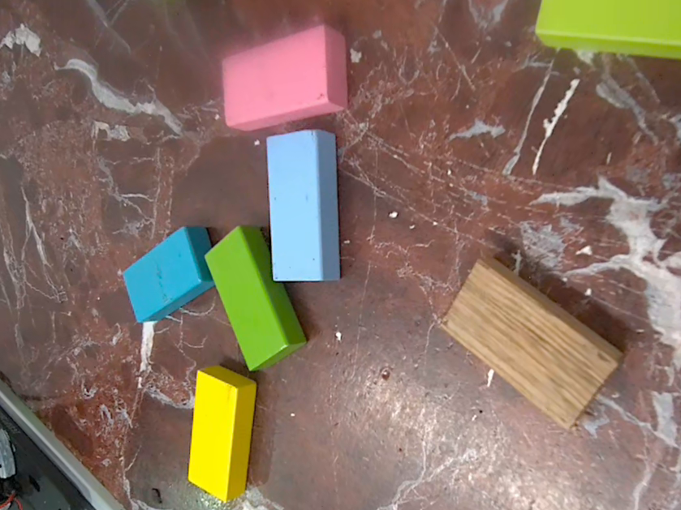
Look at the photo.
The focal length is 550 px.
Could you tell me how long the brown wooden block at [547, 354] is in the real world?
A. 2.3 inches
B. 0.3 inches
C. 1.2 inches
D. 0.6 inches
A
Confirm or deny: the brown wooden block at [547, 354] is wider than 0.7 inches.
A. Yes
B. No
A
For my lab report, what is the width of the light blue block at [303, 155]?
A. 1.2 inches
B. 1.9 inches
A
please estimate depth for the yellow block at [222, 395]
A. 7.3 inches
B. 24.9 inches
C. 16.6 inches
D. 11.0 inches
D
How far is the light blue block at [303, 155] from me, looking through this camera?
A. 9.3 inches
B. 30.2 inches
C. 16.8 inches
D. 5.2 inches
A
